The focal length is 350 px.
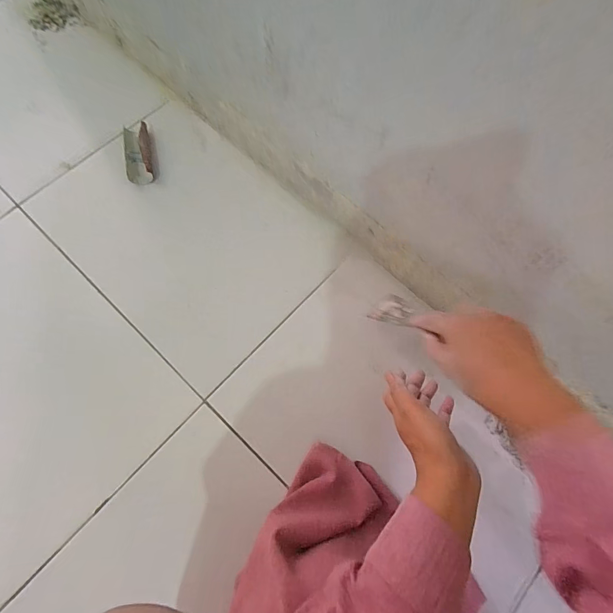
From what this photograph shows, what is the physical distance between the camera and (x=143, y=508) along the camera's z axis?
1.340 ft

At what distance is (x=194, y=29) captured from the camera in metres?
0.425

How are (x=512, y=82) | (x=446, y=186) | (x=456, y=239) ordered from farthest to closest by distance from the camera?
(x=456, y=239) > (x=446, y=186) > (x=512, y=82)

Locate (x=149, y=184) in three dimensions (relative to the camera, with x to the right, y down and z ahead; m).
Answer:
(-0.236, -0.184, 0.531)

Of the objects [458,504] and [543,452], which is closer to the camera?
[543,452]

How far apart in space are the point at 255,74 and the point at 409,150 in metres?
0.208

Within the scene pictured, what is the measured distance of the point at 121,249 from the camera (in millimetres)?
505

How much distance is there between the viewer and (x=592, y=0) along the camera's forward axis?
0.536 feet

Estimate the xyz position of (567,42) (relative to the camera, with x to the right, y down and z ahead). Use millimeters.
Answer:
(133, -135, 181)

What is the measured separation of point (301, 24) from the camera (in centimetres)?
29.5

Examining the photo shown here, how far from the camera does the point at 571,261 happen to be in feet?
0.897

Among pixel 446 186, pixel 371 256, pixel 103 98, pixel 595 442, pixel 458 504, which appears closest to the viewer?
pixel 595 442

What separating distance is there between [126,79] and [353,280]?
570 millimetres

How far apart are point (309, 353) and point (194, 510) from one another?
22.6cm

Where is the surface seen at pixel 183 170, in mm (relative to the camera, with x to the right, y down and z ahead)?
(-190, -209, 544)

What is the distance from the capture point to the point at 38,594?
1.259 feet

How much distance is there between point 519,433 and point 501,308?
0.158m

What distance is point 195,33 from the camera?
16.83 inches

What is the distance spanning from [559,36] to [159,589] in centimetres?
56.6

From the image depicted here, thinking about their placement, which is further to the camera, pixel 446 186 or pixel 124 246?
pixel 124 246

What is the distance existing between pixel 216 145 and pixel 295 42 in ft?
0.909

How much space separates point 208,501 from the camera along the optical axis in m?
0.405
